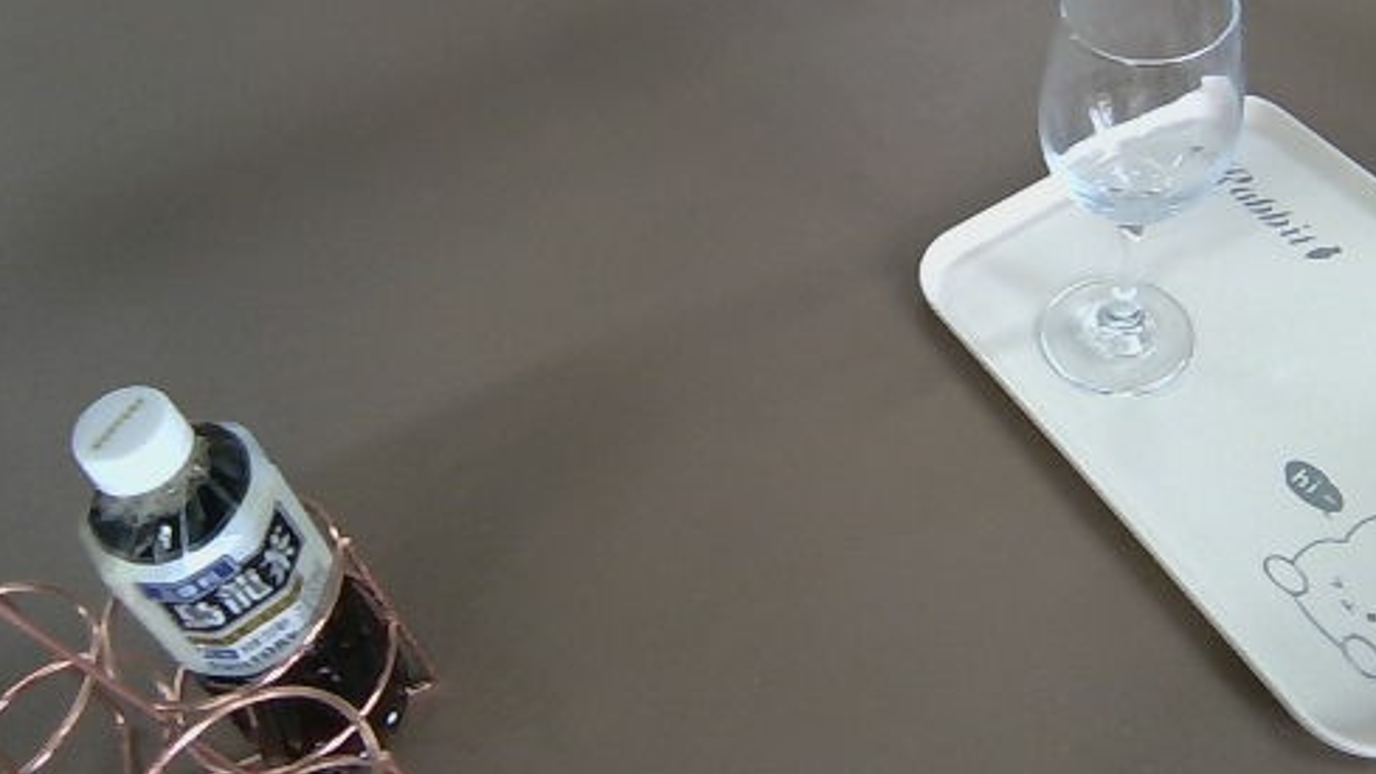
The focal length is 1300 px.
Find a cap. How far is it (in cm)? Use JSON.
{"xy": [130, 437], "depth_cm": 39.7}
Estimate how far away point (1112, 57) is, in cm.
46.4
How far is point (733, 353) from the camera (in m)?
0.647
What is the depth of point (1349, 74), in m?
0.715
